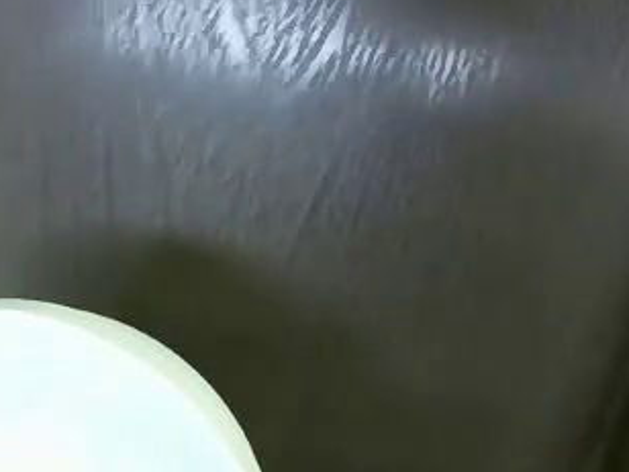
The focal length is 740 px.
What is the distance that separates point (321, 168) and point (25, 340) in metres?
0.082

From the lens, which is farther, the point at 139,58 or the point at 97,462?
the point at 139,58

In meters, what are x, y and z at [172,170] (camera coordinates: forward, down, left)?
(0.187, -0.017, 0.036)

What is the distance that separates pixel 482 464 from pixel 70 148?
5.62 inches

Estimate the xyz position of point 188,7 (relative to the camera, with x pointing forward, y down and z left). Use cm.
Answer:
(17.5, -5.7, 3.0)

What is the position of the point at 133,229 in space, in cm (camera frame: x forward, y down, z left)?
(19.3, -0.2, 4.8)

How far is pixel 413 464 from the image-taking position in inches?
7.90

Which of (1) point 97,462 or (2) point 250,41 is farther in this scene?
(2) point 250,41

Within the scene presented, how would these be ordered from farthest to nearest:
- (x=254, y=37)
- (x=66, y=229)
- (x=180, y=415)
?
(x=66, y=229) → (x=254, y=37) → (x=180, y=415)

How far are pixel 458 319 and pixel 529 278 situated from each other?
21mm

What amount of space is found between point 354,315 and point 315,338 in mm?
12

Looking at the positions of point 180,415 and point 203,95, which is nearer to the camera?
point 180,415

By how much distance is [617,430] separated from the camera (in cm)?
18.7

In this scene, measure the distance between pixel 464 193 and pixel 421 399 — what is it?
0.057 metres

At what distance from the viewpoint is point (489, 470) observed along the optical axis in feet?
0.649

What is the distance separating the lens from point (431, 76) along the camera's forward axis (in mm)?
172

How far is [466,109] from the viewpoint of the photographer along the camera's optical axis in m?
0.173

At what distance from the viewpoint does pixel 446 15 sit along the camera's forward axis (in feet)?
0.550

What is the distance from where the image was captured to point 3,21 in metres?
0.182

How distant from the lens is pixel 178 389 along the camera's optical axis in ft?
0.462

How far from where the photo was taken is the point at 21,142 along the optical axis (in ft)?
0.625

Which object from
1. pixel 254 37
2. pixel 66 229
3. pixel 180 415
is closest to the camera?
pixel 180 415

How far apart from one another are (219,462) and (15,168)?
0.104m
